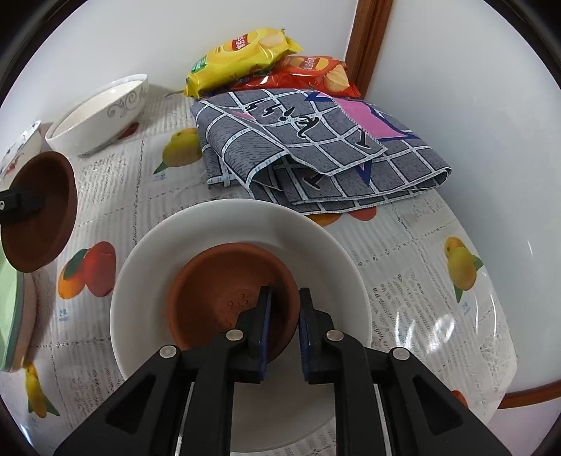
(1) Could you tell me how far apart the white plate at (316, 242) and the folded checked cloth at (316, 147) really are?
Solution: around 0.121 m
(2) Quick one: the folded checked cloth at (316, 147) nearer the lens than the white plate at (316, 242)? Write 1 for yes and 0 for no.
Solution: 0
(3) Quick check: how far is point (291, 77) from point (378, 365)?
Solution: around 0.353 m
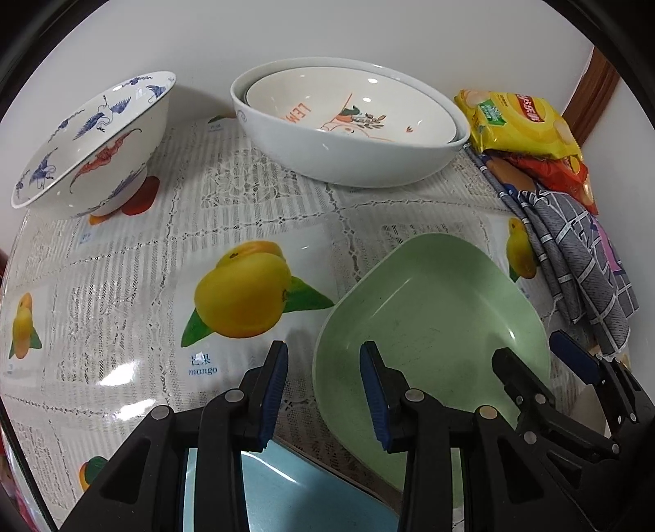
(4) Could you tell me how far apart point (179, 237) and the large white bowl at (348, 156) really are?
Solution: around 0.124 m
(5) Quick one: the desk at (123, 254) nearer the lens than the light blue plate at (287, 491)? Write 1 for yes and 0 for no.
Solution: 0
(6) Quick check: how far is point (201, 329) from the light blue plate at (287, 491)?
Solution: around 0.095 m
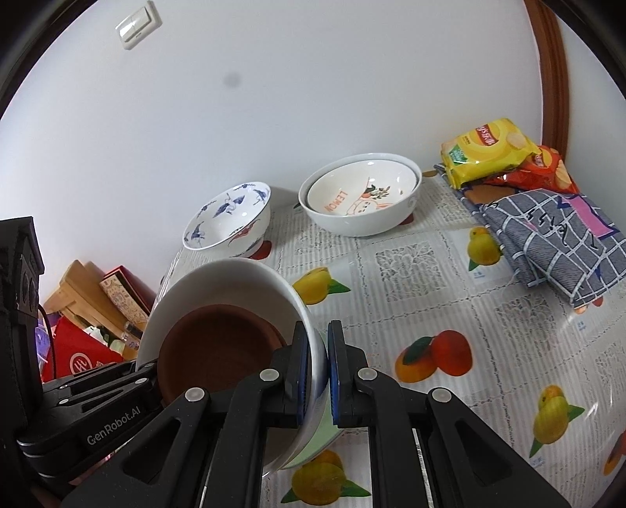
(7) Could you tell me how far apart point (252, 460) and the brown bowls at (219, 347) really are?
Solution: around 0.087 m
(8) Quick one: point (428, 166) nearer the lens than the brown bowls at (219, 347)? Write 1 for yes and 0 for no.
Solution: 0
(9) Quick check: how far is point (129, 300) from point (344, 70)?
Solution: around 0.865 m
